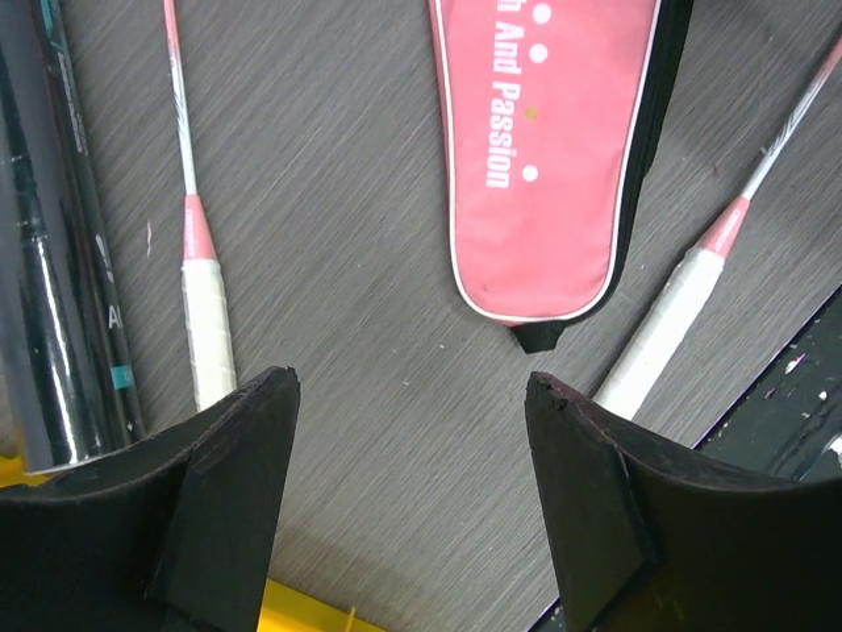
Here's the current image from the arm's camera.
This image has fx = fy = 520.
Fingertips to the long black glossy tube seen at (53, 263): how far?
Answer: 26.5 centimeters in a straight line.
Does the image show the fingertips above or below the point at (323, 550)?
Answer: The fingertips appear above the point at (323, 550) in the image.
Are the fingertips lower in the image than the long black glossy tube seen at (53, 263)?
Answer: Yes.
